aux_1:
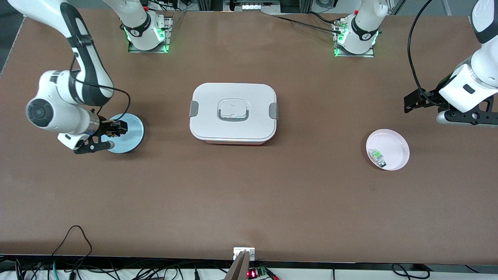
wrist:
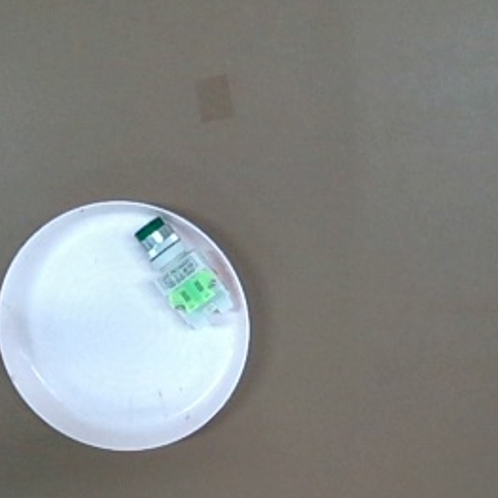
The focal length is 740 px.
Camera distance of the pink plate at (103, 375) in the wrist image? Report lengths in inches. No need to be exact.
22 in.
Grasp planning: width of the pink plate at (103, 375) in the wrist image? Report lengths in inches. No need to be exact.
About 7 in, judging by the image.
